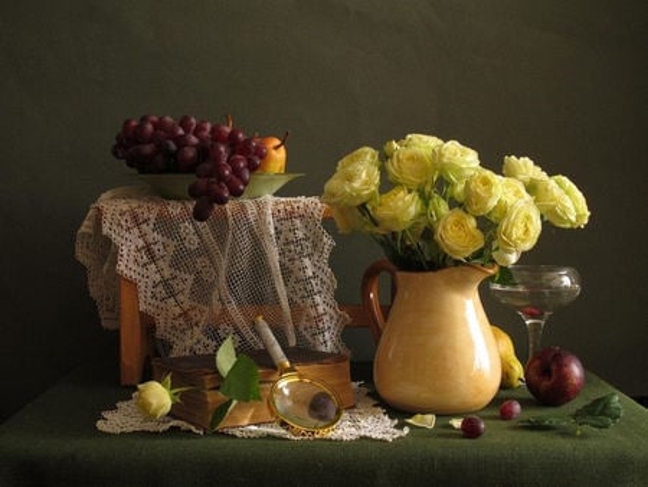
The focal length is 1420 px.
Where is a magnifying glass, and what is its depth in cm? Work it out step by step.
Location: (298, 394)
Edges: (255, 319), (324, 435)
Span in pixels = sqrt((324 - 255)**2 + (435 - 319)**2) = 135 px
Real span ~ 13.7 cm
Distance from the camera = focal length * real span / span in pixels = 1420 * 13.7 / 135 = 144.1 cm
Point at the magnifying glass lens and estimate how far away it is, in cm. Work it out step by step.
Location: (306, 404)
Edges: (274, 392), (339, 417)
Span in pixels = sqrt((339 - 274)**2 + (417 - 392)**2) = 70 px
Real span ~ 7.0 cm
Distance from the camera = focal length * real span / span in pixels = 1420 * 7.0 / 70 = 142.0 cm
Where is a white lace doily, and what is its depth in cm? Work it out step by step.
Location: (344, 430)
Edges: (97, 424), (408, 430)
Span in pixels = sqrt((408 - 97)**2 + (430 - 424)**2) = 311 px
Real span ~ 32.1 cm
Distance from the camera = focal length * real span / span in pixels = 1420 * 32.1 / 311 = 146.6 cm
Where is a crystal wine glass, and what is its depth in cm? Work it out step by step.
Location: (537, 296)
Edges: (517, 313), (570, 267)
Span in pixels = sqrt((570 - 517)**2 + (313 - 267)**2) = 70 px
Real span ~ 8.1 cm
Distance from the camera = focal length * real span / span in pixels = 1420 * 8.1 / 70 = 164.3 cm
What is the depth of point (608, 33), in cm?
189.1
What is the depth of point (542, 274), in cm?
163.0
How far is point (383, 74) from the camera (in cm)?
188.8
